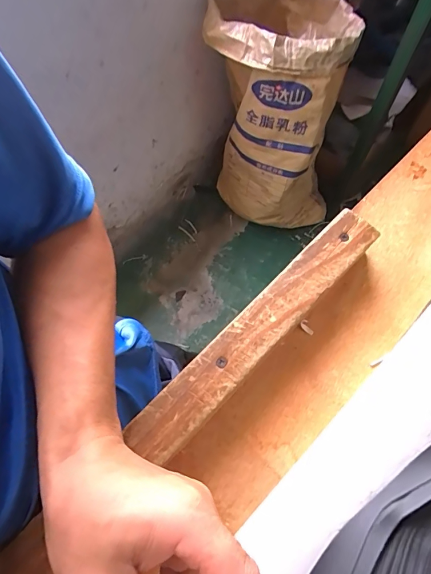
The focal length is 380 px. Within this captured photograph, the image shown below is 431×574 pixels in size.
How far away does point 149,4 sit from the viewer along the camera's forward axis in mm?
812

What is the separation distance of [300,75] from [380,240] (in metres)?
0.69

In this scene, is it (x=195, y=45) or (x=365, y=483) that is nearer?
(x=365, y=483)

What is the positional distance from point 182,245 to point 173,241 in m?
0.04

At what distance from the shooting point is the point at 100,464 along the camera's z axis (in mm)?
207

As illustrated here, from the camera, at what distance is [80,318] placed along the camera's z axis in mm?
267

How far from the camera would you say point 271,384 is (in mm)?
322

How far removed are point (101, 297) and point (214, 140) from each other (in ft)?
4.29

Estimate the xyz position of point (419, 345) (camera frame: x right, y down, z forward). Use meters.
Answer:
(0.161, 0.047, 0.296)

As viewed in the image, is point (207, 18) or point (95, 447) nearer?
point (95, 447)

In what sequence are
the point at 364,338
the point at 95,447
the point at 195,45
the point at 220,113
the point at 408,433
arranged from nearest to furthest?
1. the point at 95,447
2. the point at 408,433
3. the point at 364,338
4. the point at 195,45
5. the point at 220,113

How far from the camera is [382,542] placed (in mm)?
232

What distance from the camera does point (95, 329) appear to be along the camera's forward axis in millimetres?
266

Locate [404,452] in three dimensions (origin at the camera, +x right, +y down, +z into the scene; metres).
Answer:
(0.131, 0.114, 0.260)

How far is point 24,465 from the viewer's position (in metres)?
0.25

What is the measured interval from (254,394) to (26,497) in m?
0.18

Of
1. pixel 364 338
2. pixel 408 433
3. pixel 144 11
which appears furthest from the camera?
pixel 144 11

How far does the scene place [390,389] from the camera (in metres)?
0.28

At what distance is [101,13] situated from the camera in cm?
76.5

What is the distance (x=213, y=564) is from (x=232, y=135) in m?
1.12

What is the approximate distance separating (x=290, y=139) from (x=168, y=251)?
0.64 meters

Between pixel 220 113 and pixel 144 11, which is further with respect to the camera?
pixel 220 113

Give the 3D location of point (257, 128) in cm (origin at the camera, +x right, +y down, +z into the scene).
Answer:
(11.6, -43.4, 103.6)
